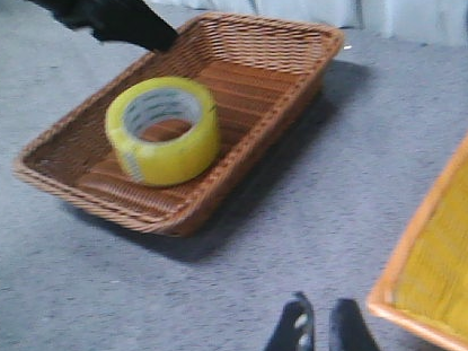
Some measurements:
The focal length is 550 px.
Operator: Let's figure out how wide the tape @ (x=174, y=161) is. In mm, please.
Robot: It measures about 111mm.
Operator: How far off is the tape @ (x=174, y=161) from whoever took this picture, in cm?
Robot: Roughly 57.4cm.
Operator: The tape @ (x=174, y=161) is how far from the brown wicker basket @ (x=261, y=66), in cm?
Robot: It's about 22.0cm.
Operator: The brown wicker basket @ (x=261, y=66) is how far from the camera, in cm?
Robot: 73.0cm or so.
